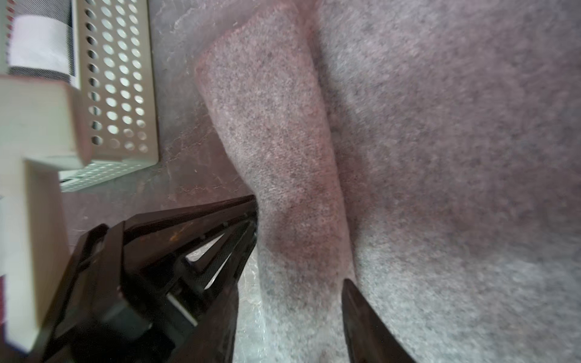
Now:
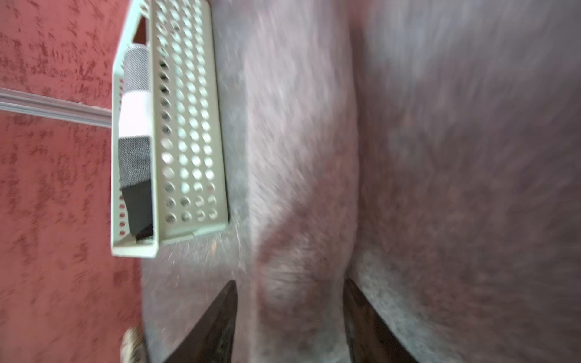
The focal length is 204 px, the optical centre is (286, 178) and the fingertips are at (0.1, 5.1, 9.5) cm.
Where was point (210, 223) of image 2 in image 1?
[140, 156]
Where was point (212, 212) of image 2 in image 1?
[142, 146]
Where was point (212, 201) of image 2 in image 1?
[142, 137]
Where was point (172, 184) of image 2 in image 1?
[98, 109]
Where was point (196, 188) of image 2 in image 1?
[125, 121]
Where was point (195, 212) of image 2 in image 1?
[124, 142]
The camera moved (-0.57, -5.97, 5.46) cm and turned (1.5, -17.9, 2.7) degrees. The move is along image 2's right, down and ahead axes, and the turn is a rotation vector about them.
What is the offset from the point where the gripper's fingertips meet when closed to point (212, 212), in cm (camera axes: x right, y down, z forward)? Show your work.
Match in image 1: (142, 146)
Lens distortion: small, but non-square pixels can throw off triangulation
Depth by eye ≈ 23.9 cm
Right of the camera ≈ -8.8 cm
Down from the camera ≈ 3.8 cm
From the fingertips = (right, down, depth) - fingertips = (-8.8, 3.8, 23.9) - (0.1, 5.1, 9.5) = (-8.9, -1.3, 14.4) cm
Between the fingers? no
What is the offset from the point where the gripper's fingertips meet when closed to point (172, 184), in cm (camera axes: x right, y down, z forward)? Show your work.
Match in image 1: (98, 109)
Lens distortion: small, but non-square pixels can throw off triangulation
Depth by eye ≈ 21.3 cm
Right of the camera = (x - centre x) · depth / focal length = (172 - 286) · 21.3 / 204 = -11.9 cm
Down from the camera = (y - centre y) · depth / focal length = (184 - 178) · 21.3 / 204 = 0.6 cm
From the fingertips = (right, down, depth) - fingertips = (-11.9, 0.6, 21.3) - (0.1, 5.1, 9.5) = (-12.0, -4.5, 11.8) cm
Between the fingers? no
